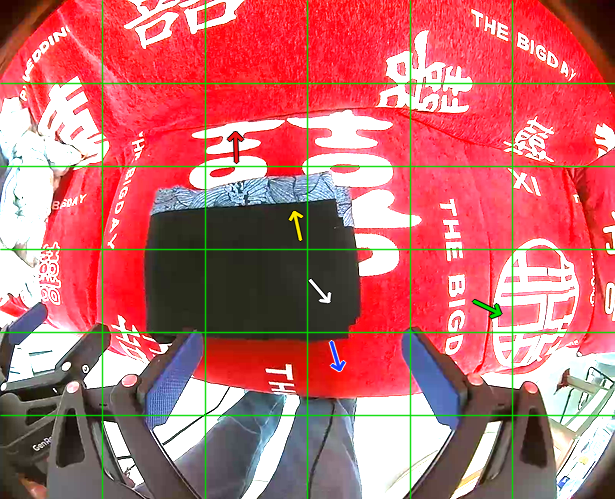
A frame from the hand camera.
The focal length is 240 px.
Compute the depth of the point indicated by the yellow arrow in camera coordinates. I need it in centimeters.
Approximately 25.1 cm

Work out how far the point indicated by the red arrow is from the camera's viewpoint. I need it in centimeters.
Approximately 36.3 cm

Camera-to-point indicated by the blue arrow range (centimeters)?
Approximately 30.3 cm

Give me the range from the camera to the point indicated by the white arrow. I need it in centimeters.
Approximately 24.0 cm

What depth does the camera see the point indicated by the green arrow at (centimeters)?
Approximately 29.5 cm

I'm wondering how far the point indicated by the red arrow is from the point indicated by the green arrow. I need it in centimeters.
Approximately 56.0 cm

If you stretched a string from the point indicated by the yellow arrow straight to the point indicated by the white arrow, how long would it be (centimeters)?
Approximately 10.0 cm

